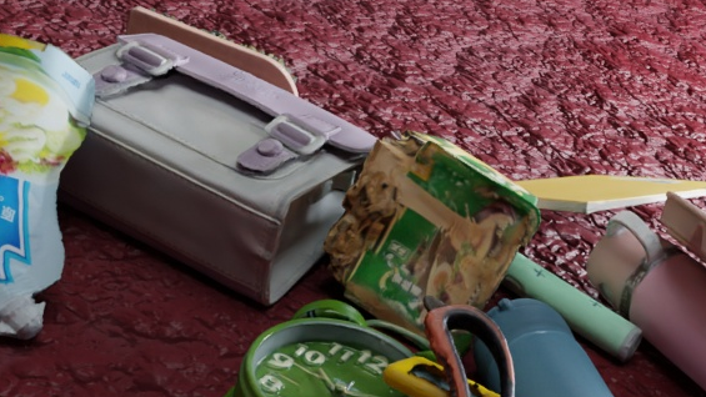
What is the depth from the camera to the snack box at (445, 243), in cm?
75.0
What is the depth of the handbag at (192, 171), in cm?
75.4
